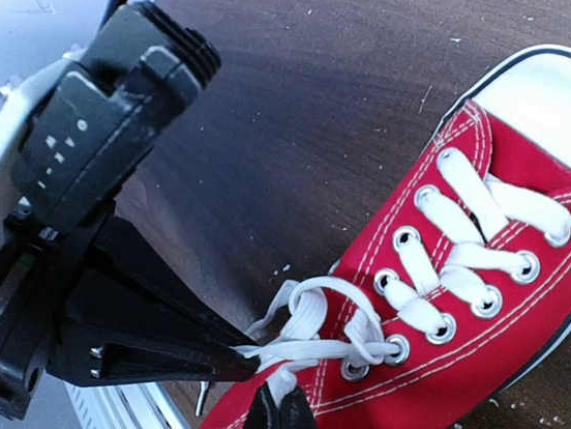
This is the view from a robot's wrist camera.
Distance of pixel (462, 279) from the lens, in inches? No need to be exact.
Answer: 4 in
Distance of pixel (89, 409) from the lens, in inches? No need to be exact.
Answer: 10 in
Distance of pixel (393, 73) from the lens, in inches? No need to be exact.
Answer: 7 in
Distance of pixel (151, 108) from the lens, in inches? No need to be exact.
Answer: 2 in
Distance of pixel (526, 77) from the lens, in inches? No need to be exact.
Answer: 4 in
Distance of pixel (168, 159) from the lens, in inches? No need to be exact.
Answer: 11 in
